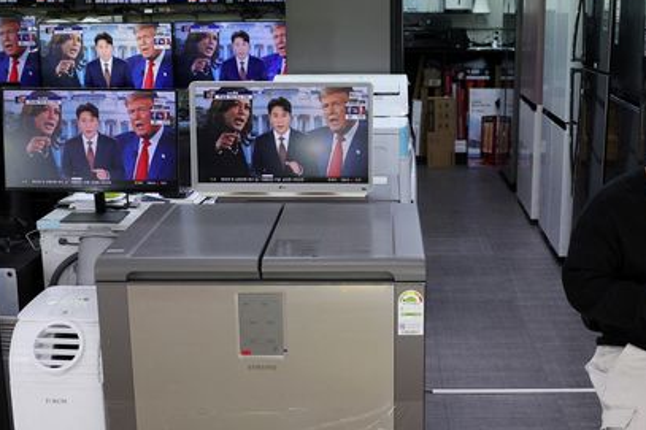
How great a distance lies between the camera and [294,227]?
308 centimetres

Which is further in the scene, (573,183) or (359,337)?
(573,183)

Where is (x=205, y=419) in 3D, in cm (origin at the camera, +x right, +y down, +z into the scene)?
(-34, 59, 286)

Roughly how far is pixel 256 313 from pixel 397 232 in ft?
1.71

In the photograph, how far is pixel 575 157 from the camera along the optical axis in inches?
231

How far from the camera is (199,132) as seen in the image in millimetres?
3446

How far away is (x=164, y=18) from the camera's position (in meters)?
9.35

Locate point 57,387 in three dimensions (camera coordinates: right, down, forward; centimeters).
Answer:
(-78, 51, 295)

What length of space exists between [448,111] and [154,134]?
5.98 metres

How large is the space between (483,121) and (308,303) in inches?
270

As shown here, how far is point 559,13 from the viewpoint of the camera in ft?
20.5

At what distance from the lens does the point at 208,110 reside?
344 cm

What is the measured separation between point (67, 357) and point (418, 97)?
699 cm

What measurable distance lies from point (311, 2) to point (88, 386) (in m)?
2.55

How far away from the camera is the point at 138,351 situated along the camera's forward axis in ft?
9.29

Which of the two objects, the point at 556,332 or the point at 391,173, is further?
the point at 556,332

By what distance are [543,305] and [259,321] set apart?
2.85m

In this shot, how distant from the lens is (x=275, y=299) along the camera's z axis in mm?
2767

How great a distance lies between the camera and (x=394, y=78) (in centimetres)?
448

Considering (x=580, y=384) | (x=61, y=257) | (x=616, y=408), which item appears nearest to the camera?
(x=616, y=408)

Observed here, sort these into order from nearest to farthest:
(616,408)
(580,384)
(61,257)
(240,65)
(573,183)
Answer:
(616,408)
(61,257)
(580,384)
(573,183)
(240,65)

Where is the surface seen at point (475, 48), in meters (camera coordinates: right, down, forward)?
(1.42, -1.55, 9.23)
